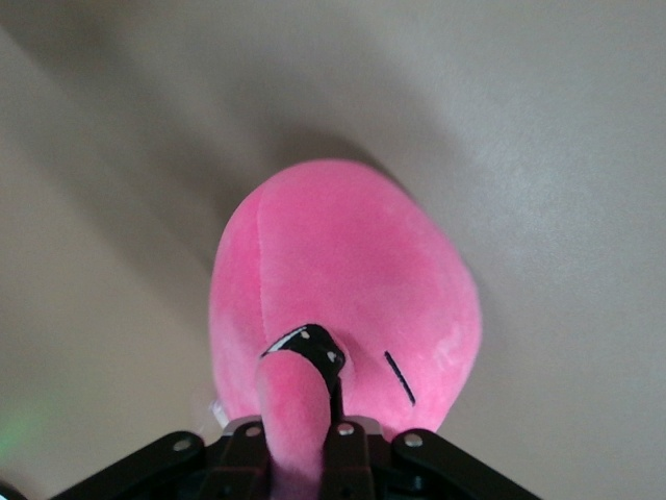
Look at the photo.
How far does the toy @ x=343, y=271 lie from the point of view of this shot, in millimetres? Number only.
223
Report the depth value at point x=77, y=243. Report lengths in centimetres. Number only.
34.2
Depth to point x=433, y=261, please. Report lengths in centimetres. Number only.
25.2
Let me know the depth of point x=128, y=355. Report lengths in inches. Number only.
14.4
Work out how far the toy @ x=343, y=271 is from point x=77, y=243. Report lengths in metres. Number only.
0.255
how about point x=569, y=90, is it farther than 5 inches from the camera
Yep.
